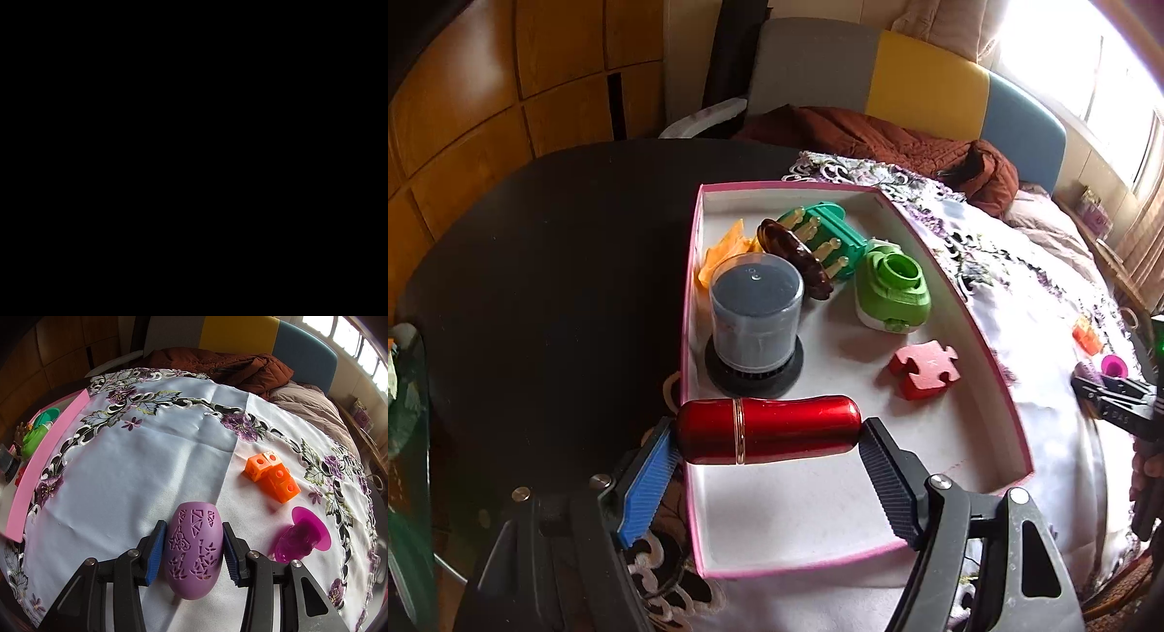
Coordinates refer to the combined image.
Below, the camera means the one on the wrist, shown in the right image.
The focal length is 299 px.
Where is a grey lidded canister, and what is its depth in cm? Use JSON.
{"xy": [755, 321], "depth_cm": 12.3}
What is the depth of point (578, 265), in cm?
22.8
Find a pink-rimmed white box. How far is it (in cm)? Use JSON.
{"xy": [990, 362], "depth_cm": 15.7}
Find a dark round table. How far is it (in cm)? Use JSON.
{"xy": [549, 273], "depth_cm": 22.2}
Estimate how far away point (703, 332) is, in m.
0.185
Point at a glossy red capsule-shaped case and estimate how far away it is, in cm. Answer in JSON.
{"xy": [769, 431], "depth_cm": 10.4}
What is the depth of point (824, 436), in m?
0.107
